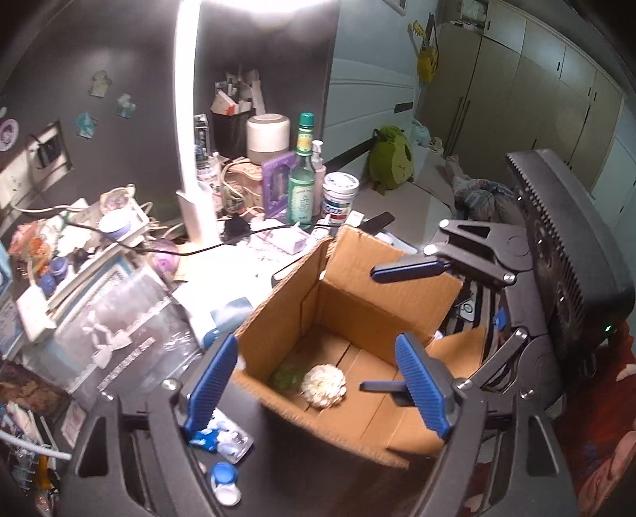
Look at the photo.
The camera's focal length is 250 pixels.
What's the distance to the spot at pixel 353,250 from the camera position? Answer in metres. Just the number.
0.266
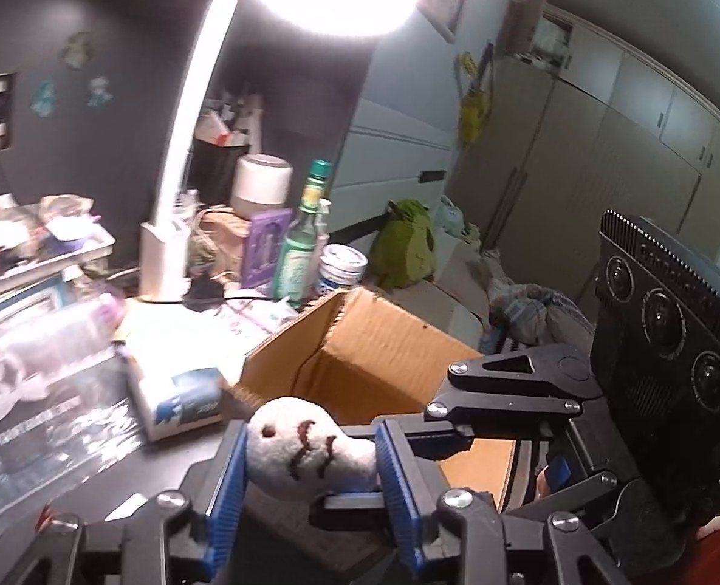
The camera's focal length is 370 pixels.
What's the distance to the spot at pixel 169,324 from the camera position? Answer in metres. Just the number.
0.436
